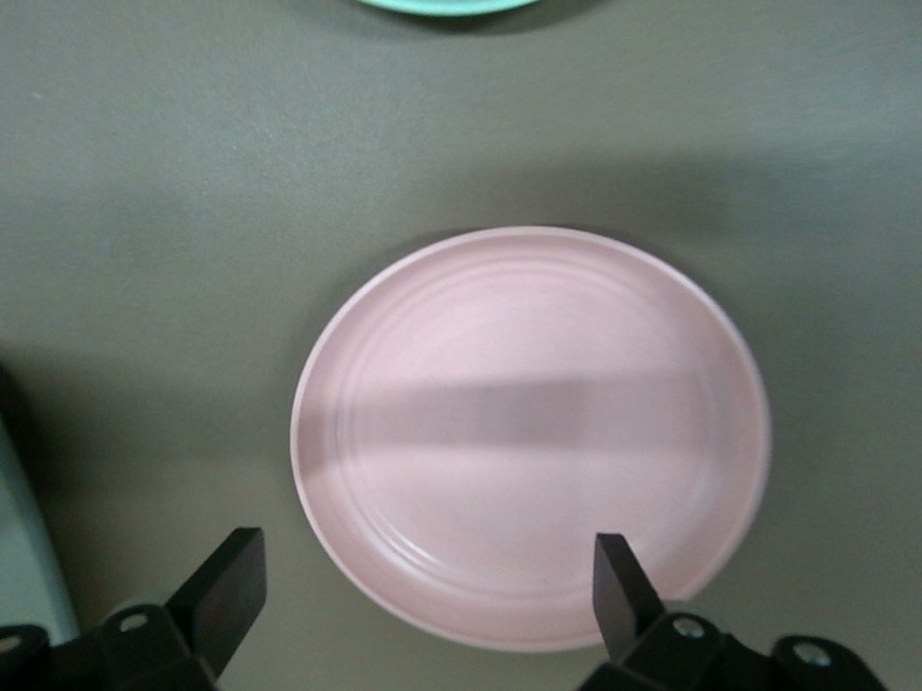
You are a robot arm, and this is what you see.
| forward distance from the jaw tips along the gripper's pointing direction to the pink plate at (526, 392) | 0.09 m |
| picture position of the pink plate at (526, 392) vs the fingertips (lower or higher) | higher |
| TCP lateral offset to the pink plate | right 0.04 m |
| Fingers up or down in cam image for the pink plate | up |
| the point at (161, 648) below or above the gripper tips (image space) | below |
